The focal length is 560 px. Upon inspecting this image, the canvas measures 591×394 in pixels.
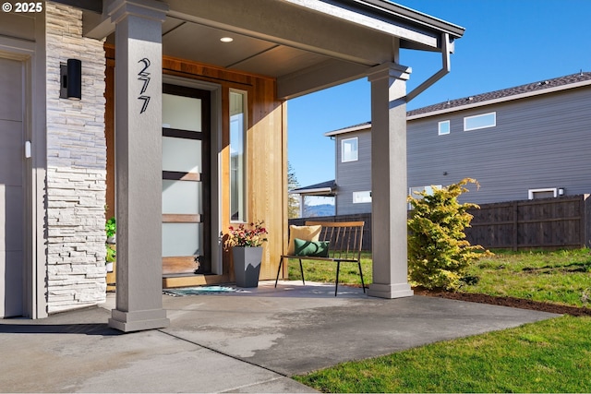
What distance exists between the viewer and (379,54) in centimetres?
596

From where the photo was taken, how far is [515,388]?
2.79 metres

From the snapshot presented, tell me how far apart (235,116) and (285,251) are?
6.39 feet

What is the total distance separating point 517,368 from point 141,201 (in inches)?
109

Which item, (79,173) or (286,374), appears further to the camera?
(79,173)

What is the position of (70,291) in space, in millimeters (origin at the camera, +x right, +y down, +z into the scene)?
(-2014, 843, 4973)

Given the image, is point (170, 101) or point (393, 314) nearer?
point (393, 314)

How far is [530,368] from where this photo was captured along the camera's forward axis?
3.13 meters

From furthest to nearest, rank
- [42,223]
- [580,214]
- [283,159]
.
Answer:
[580,214] → [283,159] → [42,223]

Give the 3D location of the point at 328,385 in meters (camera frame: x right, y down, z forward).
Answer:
(0.16, 0.93, 2.73)

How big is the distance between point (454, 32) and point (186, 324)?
13.7 feet

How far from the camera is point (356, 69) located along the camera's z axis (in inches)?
254

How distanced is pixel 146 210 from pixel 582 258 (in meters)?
7.95

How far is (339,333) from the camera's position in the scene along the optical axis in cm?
397

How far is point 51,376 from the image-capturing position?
2914 millimetres

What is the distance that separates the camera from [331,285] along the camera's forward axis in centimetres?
707

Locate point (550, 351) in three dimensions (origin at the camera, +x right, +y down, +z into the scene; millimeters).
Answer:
(1620, 978, 3523)

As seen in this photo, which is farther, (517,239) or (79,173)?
(517,239)

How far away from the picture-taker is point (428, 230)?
6355mm

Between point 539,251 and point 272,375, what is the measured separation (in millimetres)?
10653

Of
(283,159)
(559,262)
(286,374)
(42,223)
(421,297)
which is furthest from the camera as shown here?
(559,262)

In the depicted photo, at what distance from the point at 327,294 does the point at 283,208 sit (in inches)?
75.2

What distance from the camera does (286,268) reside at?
25.3ft
